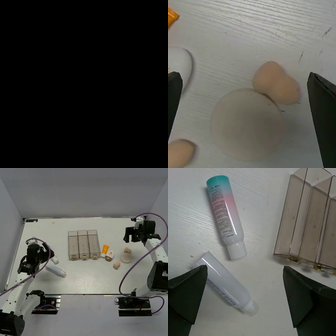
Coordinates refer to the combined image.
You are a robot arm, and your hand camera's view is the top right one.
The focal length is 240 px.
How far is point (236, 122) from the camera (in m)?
0.298
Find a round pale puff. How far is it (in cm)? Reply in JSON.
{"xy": [246, 123], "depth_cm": 29.7}
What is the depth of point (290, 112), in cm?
29.2
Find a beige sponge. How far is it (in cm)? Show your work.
Position in the image: (277, 84)
Opposite edges: (255, 71), (300, 95)
Apparent size = sqrt((300 - 255)^2 + (95 - 71)^2) = 51 px
True size ≈ 5.6 cm
Depth = focal length * true size / apparent size = 240 * 5.6 / 51 = 26.4 cm
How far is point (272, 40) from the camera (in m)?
0.291
